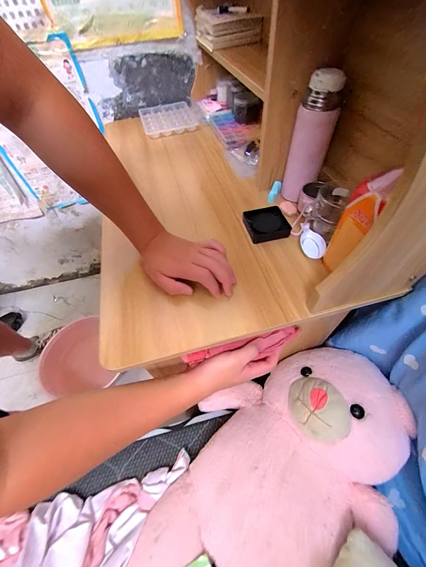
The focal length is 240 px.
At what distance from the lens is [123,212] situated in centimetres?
38.9

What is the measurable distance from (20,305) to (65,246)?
0.416 m

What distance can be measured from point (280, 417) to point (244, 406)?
0.292 feet

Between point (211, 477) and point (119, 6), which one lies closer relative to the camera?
point (211, 477)

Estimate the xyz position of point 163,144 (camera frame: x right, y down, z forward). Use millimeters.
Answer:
(-151, -425, 725)

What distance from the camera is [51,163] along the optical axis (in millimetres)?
340

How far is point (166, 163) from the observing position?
27.00 inches

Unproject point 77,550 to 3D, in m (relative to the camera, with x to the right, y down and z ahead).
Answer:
(-0.250, 0.493, 0.438)

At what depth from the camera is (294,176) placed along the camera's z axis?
54.3 centimetres

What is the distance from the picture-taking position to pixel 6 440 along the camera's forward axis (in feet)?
0.860

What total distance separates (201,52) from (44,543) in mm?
1242

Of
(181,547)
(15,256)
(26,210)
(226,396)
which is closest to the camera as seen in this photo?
(181,547)

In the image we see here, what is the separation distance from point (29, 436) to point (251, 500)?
36.6cm

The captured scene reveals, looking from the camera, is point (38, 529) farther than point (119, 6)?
No

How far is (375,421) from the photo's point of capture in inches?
16.21

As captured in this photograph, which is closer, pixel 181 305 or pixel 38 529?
pixel 181 305

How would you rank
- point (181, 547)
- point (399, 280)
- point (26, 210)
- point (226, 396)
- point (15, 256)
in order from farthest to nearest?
point (15, 256)
point (26, 210)
point (226, 396)
point (181, 547)
point (399, 280)

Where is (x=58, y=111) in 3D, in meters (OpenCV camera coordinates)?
(-0.196, -0.219, 0.302)

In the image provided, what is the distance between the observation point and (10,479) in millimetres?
242

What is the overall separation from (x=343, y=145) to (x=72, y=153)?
454mm

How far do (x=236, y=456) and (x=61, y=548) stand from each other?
36.0 centimetres

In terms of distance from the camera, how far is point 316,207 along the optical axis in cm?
40.7

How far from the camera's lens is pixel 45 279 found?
128.2 cm
